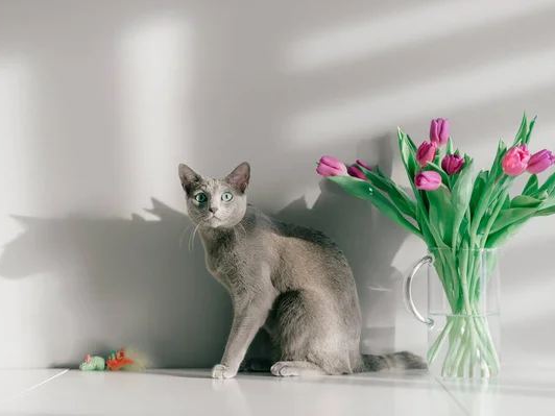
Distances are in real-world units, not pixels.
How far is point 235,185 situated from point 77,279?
1.61 ft

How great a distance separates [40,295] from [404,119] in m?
0.99

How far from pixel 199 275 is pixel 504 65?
0.90 meters

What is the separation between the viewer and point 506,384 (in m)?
1.37

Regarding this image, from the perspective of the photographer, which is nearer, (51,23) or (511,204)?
(511,204)

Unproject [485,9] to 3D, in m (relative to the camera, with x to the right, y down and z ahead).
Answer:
(0.51, -0.49, 1.70)

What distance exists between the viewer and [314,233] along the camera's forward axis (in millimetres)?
1617

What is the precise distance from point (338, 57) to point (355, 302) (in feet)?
1.98

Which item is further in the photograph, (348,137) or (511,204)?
(348,137)

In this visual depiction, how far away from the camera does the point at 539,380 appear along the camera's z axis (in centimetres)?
144

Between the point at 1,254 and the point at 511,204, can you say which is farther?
the point at 1,254

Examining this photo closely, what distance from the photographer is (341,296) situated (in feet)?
5.11

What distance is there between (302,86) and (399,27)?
0.28 m

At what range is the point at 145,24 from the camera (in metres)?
1.75

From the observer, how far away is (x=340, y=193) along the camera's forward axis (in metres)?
1.69

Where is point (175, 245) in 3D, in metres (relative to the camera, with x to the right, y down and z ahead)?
(-0.25, 0.09, 1.71)

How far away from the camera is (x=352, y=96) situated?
171cm

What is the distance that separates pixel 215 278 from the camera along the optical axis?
165cm

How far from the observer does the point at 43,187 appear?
5.65ft

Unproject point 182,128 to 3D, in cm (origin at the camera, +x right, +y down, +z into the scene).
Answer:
(-24, -20, 173)

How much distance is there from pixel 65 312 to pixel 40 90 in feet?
1.81
